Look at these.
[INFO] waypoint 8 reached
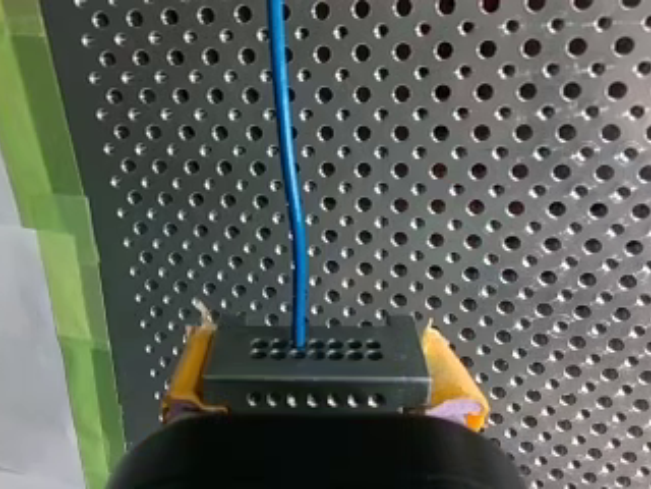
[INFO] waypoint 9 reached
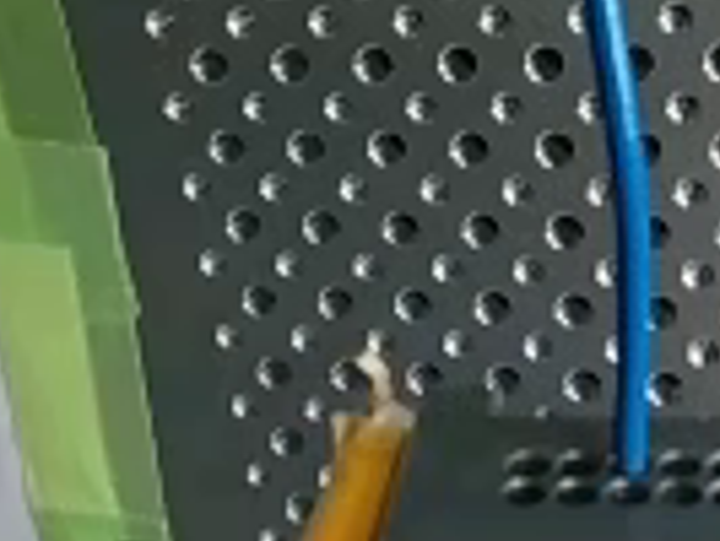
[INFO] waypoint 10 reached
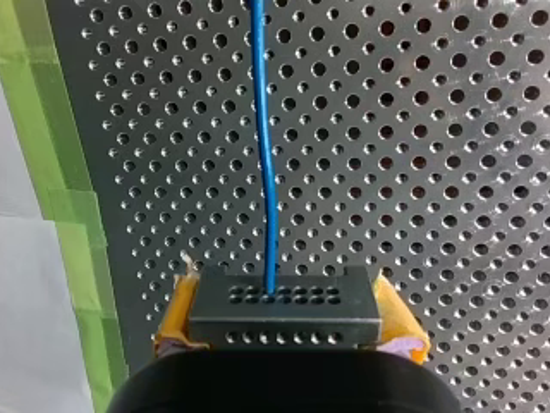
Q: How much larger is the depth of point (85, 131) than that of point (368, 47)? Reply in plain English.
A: My estimate is 6.2 centimeters.
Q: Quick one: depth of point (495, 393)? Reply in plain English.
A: Roughly 38.1 centimeters from the viewpoint.
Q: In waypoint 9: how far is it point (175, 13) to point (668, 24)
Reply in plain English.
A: About 11.3 centimeters apart.
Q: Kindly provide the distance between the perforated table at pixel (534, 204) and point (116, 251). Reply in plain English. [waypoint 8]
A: Close to 25.2 centimeters.
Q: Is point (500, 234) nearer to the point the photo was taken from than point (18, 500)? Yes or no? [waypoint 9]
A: yes
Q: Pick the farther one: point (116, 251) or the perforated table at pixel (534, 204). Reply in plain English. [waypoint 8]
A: It would be point (116, 251).
